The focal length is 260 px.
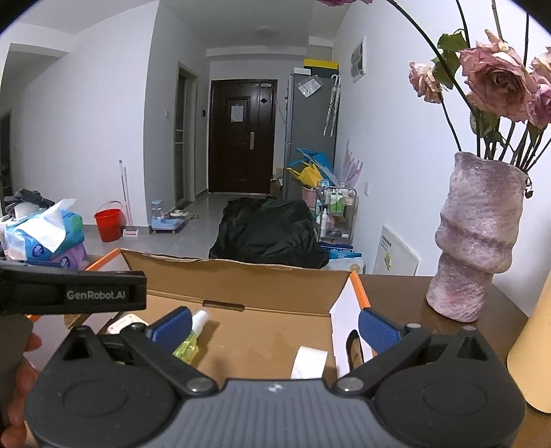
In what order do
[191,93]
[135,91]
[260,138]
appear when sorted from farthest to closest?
[260,138]
[191,93]
[135,91]

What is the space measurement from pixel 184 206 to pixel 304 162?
193.1cm

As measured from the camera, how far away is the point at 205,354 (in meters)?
0.254

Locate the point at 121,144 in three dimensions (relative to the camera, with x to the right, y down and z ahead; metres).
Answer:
(-1.601, -1.072, 2.136)

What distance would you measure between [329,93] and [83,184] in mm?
2925

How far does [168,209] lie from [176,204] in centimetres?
30.0

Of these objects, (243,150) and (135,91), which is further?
(243,150)

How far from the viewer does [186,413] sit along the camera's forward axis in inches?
1.74

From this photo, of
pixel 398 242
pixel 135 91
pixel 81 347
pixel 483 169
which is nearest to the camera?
pixel 81 347

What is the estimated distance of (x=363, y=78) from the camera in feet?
4.982

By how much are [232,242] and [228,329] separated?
40.69 inches

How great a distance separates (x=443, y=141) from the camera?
0.711 m

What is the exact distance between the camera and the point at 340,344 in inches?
9.96

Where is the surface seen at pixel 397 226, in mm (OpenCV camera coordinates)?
(576, -105, 1119)

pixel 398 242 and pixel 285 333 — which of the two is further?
pixel 398 242

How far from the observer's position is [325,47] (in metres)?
2.592

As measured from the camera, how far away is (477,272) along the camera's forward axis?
27.4 centimetres

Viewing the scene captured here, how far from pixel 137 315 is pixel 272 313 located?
18.1 cm

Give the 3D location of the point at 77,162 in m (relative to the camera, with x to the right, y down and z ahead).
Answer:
(-2.269, -0.991, 2.151)

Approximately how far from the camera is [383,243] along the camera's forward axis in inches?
48.64

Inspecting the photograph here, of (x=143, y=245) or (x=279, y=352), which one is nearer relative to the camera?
(x=279, y=352)

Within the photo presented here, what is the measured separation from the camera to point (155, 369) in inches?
2.40

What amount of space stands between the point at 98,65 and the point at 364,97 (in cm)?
275.8
